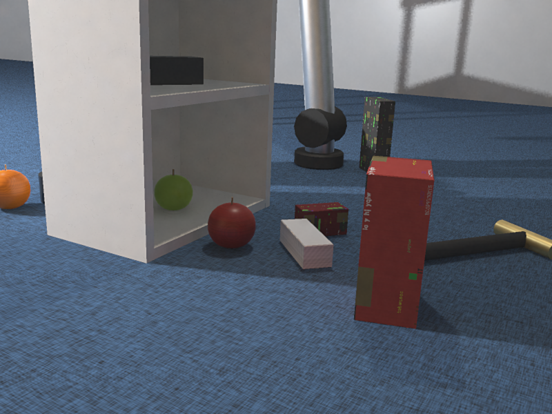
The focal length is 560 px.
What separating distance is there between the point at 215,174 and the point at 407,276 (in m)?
0.54

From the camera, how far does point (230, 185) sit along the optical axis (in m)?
1.05

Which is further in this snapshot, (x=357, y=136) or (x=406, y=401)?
(x=357, y=136)

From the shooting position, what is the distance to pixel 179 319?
2.006 feet

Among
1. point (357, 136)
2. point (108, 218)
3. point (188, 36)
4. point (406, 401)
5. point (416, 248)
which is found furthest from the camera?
point (357, 136)

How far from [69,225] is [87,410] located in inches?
16.05

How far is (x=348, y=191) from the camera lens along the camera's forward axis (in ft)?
3.78

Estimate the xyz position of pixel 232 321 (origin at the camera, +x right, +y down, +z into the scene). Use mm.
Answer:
(-47, 124, 610)

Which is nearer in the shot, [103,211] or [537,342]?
[537,342]

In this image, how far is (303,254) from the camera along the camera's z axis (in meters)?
0.75

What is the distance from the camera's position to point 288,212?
3.283 feet

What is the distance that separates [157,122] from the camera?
1.01 metres

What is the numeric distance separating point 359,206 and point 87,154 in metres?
0.51

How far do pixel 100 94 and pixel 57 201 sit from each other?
0.612 ft

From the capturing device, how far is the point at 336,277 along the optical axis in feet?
2.41

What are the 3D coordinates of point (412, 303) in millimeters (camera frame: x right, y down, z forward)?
(146, 104, 603)

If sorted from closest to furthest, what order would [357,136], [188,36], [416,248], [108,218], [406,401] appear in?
[406,401], [416,248], [108,218], [188,36], [357,136]

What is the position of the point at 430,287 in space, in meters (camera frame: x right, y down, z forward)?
(0.197, 0.102, 0.717)

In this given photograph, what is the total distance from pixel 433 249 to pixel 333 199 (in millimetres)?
330

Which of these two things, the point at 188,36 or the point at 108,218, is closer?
the point at 108,218

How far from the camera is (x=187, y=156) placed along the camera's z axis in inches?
42.49

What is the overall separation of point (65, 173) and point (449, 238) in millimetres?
591

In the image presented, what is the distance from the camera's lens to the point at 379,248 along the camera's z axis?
59.5 cm
